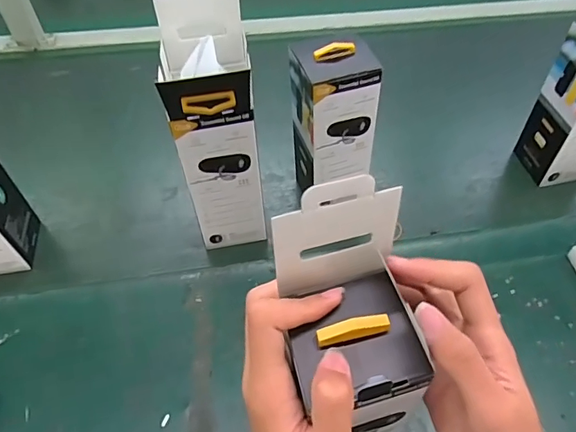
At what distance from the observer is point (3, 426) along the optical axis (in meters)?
0.433

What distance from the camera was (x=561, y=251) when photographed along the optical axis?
537 millimetres

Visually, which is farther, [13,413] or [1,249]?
[1,249]

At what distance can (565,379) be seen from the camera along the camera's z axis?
1.469 feet

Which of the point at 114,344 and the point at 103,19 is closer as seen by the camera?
the point at 114,344

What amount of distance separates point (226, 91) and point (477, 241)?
13.84 inches

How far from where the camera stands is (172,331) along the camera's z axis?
49.0cm

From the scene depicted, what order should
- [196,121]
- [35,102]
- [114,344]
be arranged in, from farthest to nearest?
[35,102]
[114,344]
[196,121]

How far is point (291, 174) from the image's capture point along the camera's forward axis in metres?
0.645

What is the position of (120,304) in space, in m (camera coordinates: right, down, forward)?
(-0.179, 0.094, 0.507)

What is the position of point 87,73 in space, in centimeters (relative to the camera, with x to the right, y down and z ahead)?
(-35.0, -25.1, 83.5)

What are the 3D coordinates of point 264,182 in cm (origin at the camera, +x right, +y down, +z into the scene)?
(-3.1, -4.6, 64.1)

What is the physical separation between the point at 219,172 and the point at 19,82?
0.529 meters

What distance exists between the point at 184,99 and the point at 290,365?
0.749 feet

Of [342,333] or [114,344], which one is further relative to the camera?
[114,344]

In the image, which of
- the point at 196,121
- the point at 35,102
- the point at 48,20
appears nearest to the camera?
the point at 196,121

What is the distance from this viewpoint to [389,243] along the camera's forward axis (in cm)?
27.5

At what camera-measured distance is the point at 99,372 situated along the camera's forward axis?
1.505ft

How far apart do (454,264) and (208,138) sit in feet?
0.851

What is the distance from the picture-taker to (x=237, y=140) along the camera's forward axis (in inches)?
17.79

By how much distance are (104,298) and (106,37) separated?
598 millimetres

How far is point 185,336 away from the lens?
0.487 metres

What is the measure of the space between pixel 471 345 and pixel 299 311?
95 millimetres
